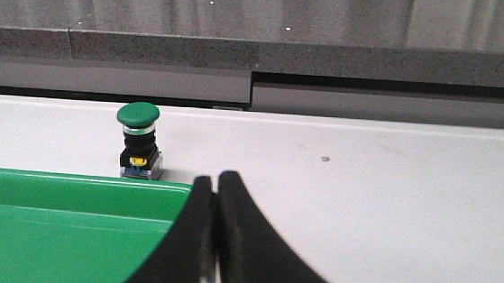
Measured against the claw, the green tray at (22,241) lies left.
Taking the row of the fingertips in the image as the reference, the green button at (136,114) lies above it.
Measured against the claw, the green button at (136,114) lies left.
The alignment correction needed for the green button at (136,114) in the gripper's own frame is 7 centimetres to the left and 9 centimetres down.
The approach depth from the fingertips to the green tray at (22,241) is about 19 centimetres.
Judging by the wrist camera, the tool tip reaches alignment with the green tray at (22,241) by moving down.
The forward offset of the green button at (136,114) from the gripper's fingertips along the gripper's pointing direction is 26 centimetres.
